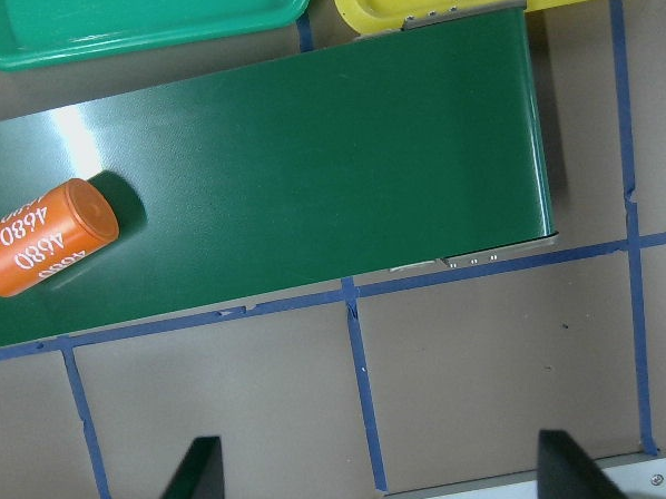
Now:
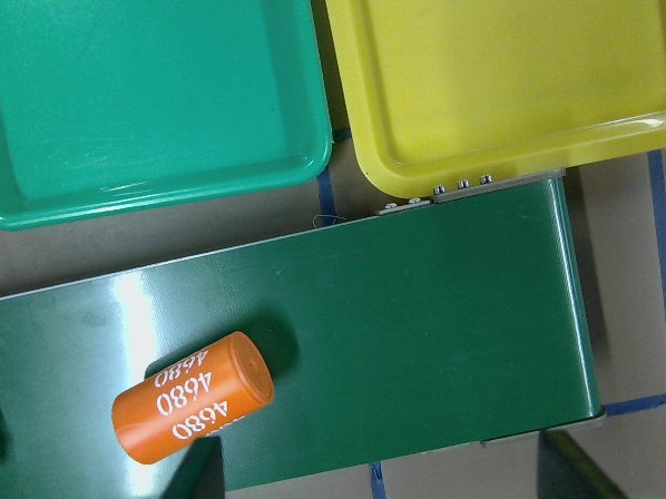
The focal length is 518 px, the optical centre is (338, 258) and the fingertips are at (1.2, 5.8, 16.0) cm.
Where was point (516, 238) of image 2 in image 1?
[480, 66]
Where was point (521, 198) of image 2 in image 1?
[485, 26]
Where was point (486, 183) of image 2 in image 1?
[453, 11]
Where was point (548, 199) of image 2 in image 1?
[511, 29]
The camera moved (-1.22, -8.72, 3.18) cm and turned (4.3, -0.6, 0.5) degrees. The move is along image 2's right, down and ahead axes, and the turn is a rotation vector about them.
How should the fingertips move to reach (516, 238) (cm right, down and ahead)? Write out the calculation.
In image 1: (480, 66)
Lens distortion: small
Corrected for the turn = (480, 66) rotated by (-4.3, 0.6, -0.5) degrees = (481, 107)
Disparity in y = 107 - 238 = -131 px
Pixels from centre = 107 - 258 = -151 px
Depth = (focal length * move down - pixels from centre * move ahead) / disparity = (518 * (-8.72) - (-151) * 3.18) / (-131) = (-4516.96 - (-480.18)) / (-131) = -4036.78 / (-131) = 30.8 cm
Right of the camera = (x - centre x) * depth / focal length = (516 - 338) * 30.8 / 518 = 10.6 cm
Down from the camera = (y - centre y) * depth / focal length = (238 - 258) * 30.8 / 518 = -1.2 cm
From the fingertips = (right, down, depth) - fingertips = (10.6, -1.2, 30.8) - (1.2, 5.8, 16.0) = (9.4, -7.0, 14.8) cm
Between the fingers? no
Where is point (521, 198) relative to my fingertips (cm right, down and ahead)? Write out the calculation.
In image 1: (485, 26)
Lens distortion: small
Corrected for the turn = (485, 26) rotated by (-4.3, 0.6, -0.5) degrees = (485, 69)
Disparity in y = 69 - 198 = -129 px
Pixels from centre = 69 - 258 = -189 px
Depth = (focal length * move down - pixels from centre * move ahead) / disparity = (518 * (-8.72) - (-189) * 3.18) / (-129) = (-4516.96 - (-601.02)) / (-129) = -3915.94 / (-129) = 30.4 cm
Right of the camera = (x - centre x) * depth / focal length = (521 - 338) * 30.4 / 518 = 10.7 cm
Down from the camera = (y - centre y) * depth / focal length = (198 - 258) * 30.4 / 518 = -3.5 cm
From the fingertips = (right, down, depth) - fingertips = (10.7, -3.5, 30.4) - (1.2, 5.8, 16.0) = (9.5, -9.3, 14.4) cm
Between the fingers? no
